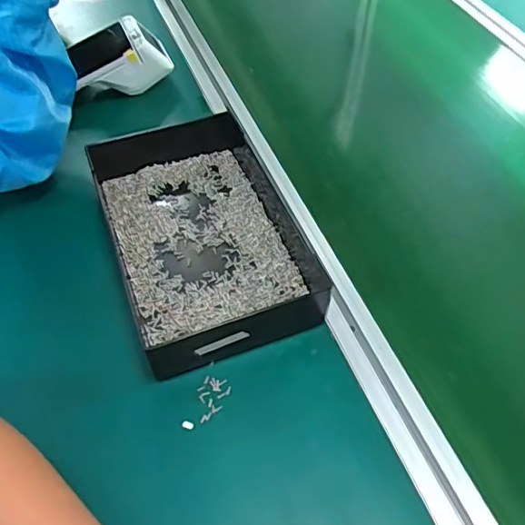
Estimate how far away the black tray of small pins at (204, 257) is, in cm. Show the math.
Edges: (171, 125), (247, 351)
Real span ≈ 23.1 cm
Span in the image = √((247 - 171)² + (351 - 125)²) = 238 px
Focal length ≈ 540 px
Depth = focal length × real span / span in the image = 540 × 23.1 / 238 = 52.4 cm
